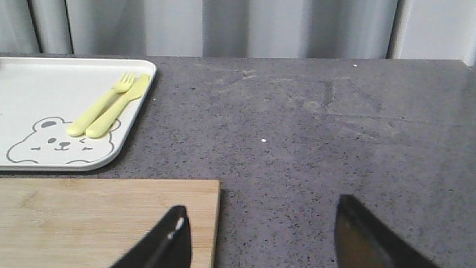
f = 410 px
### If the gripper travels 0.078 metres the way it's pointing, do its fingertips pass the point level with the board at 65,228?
No

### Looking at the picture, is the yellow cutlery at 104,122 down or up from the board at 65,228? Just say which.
Up

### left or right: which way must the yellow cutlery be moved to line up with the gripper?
Right

